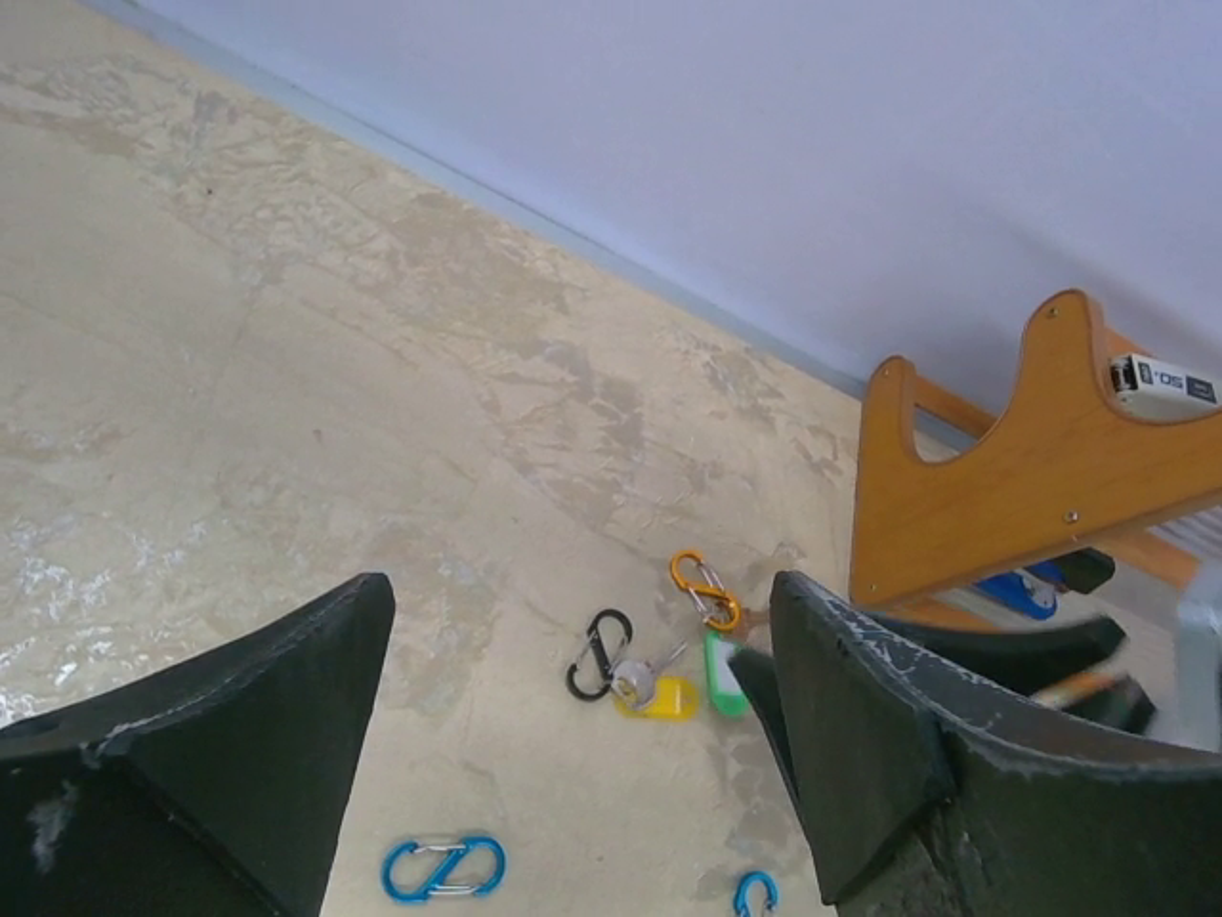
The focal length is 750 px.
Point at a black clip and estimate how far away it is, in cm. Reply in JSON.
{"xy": [596, 648], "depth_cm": 37.9}
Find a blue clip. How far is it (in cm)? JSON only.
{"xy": [455, 851], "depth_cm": 31.6}
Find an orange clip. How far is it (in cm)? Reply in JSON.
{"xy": [722, 619], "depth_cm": 41.8}
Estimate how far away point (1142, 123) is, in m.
0.37
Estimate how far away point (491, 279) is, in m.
0.45
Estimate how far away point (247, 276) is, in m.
0.38
